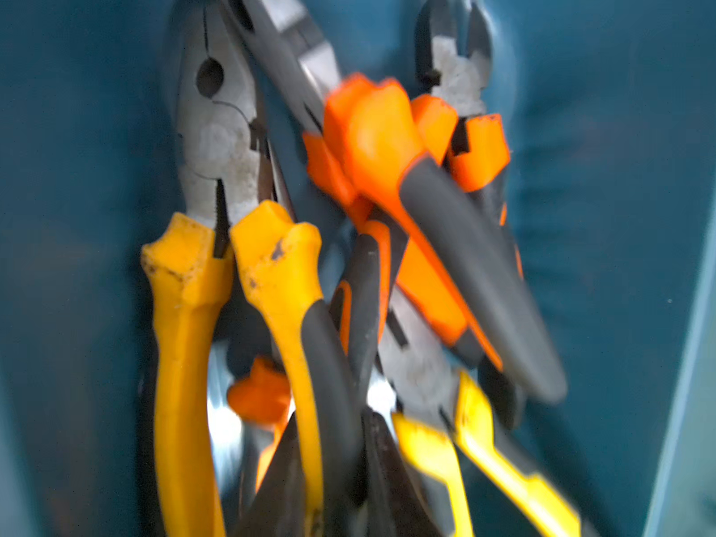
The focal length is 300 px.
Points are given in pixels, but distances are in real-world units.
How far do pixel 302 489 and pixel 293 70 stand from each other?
0.100 metres

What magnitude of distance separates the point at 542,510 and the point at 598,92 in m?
0.133

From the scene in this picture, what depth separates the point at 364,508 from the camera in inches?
2.85

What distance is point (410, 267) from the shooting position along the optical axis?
0.098 m

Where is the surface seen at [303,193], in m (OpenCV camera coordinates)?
(-0.021, -0.027, 0.112)

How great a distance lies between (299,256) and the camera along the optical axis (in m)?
0.073

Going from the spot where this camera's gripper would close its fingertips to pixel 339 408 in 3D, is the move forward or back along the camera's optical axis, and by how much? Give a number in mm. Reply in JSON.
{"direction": "back", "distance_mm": 28}

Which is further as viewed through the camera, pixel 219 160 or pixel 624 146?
pixel 624 146

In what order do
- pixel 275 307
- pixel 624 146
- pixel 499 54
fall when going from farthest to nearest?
pixel 499 54 > pixel 624 146 > pixel 275 307

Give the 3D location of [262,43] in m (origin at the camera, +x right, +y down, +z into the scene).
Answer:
(-0.027, -0.060, 0.083)

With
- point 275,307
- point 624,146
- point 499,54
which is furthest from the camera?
point 499,54

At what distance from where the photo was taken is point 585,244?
0.115 m

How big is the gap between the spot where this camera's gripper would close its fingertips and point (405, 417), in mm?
23

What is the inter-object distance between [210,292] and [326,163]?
0.049 metres

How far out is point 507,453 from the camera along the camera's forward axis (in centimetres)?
10.7

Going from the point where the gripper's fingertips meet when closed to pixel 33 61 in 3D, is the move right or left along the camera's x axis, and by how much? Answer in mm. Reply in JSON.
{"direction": "left", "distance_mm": 52}

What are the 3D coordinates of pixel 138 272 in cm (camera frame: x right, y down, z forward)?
(-6.2, 0.1, 8.1)

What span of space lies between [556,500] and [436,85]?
14.2cm

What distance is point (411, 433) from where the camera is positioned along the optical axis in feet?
0.333

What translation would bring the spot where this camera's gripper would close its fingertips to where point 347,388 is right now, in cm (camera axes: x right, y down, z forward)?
(0.4, -2.2, -2.6)

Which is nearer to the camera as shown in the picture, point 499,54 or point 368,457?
point 368,457

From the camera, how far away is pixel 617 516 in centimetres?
11.4

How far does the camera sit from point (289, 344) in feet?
0.230

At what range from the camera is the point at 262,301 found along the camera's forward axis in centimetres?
7.2

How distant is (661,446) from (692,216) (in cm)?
6.8

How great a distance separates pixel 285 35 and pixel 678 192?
0.117m

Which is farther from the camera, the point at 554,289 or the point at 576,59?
the point at 554,289
